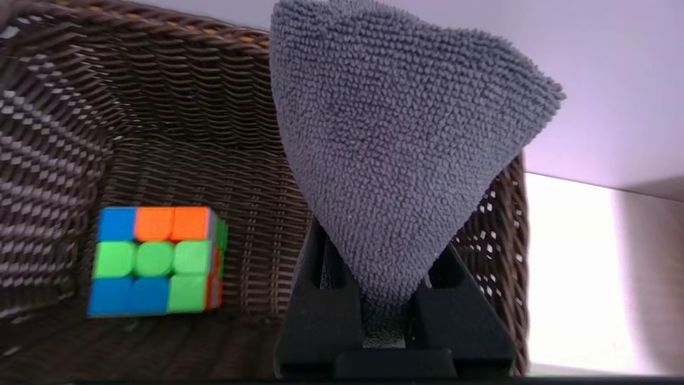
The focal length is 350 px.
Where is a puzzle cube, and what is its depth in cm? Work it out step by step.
Location: (162, 244)
Opposite edges: (158, 207), (158, 314)
Span in pixels = 314 - 207 = 107 px
Actual span: about 5.6 cm
Depth = focal length * actual span / span in pixels = 350 * 5.6 / 107 = 18.3 cm
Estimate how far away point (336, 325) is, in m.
0.077
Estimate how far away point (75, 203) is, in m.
0.232
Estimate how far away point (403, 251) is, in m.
0.085
